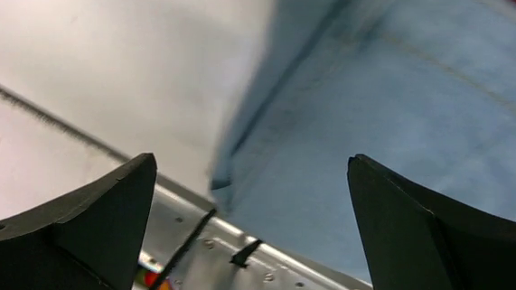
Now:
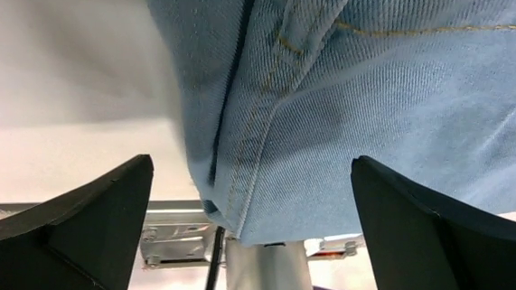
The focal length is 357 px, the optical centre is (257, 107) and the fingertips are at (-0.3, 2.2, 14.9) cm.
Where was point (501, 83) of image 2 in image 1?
[449, 137]
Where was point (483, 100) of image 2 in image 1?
[433, 153]
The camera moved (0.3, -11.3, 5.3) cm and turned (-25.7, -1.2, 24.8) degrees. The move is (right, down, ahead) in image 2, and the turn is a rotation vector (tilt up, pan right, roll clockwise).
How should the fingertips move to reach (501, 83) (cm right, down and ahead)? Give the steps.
In image 1: (449, 137)
Lens distortion: small
Without the rotation = (449, 137) rotated by (25.7, 1.2, -24.8) degrees = (440, -126)
Shift in y = -126 - 83 = -209 px
Pixels from centre = -126 - 107 = -233 px
Depth = (focal length * move down - pixels from centre * move ahead) / shift = (357 * (-11.3) - (-233) * 5.3) / (-209) = (-4034.1 - (-1234.9)) / (-209) = -2799.2 / (-209) = 13.4 cm
Right of the camera = (x - centre x) * depth / focal length = (501 - 257) * 13.4 / 357 = 9.2 cm
Down from the camera = (y - centre y) * depth / focal length = (83 - 107) * 13.4 / 357 = -0.9 cm
From the fingertips = (right, down, depth) - fingertips = (9.2, -0.9, 13.4) - (-0.3, 2.2, 14.9) = (9.5, -3.1, -1.5) cm
Between the fingers? no
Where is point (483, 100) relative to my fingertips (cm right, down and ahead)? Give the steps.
In image 1: (433, 153)
Lens distortion: small
Without the rotation = (433, 153) rotated by (25.7, 1.2, -24.8) degrees = (426, -98)
Shift in y = -98 - 100 = -198 px
Pixels from centre = -98 - 107 = -205 px
Depth = (focal length * move down - pixels from centre * move ahead) / shift = (357 * (-11.3) - (-205) * 5.3) / (-198) = (-4034.1 - (-1086.5)) / (-198) = -2947.6 / (-198) = 14.9 cm
Right of the camera = (x - centre x) * depth / focal length = (483 - 257) * 14.9 / 357 = 9.4 cm
Down from the camera = (y - centre y) * depth / focal length = (100 - 107) * 14.9 / 357 = -0.3 cm
From the fingertips = (right, down, depth) - fingertips = (9.4, -0.3, 14.9) - (-0.3, 2.2, 14.9) = (9.7, -2.5, 0.0) cm
Between the fingers? no
